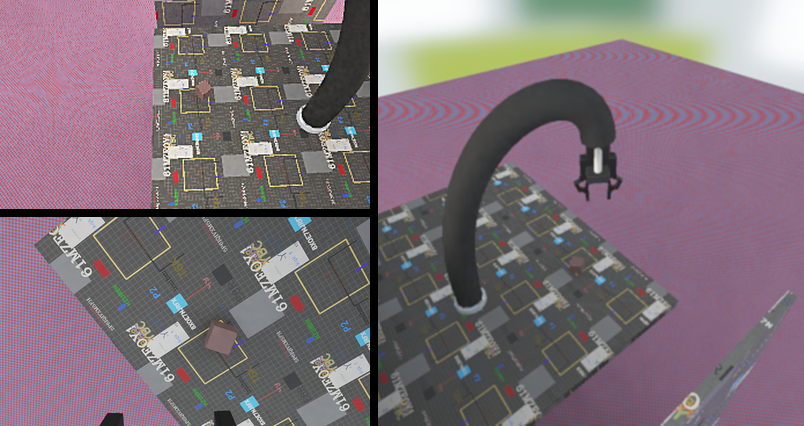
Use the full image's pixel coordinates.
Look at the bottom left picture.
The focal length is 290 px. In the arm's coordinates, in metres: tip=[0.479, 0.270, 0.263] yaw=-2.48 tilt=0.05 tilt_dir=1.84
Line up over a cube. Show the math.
Cube: at (220, 337)
Spot straight below the gripper: (183, 294)
Gap right in the picture: about 0.056 m
Gap up in the picture: about -0.061 m
Picture right, in the arm's axes = (cos(yaw), sin(yaw)) = (cos(-2.48), sin(-2.48)) = (-0.789, -0.614)
Picture up, in the arm's axes = (-sin(yaw), cos(yaw)) = (0.614, -0.789)
Move = gap right * picture right + gap up * picture up = 0.056 * (-0.789, -0.614) + (-0.061) * (0.614, -0.789) = (-0.082, 0.014) m
Target = tip + move = (0.479, 0.270) + (-0.082, 0.014) = (0.397, 0.284) m
Distance to move = sqrt((-0.082)^2 + 0.014^2) = 0.083 m
Already lined up (within 0.02 m)? 0.083 >= 0.02, so no
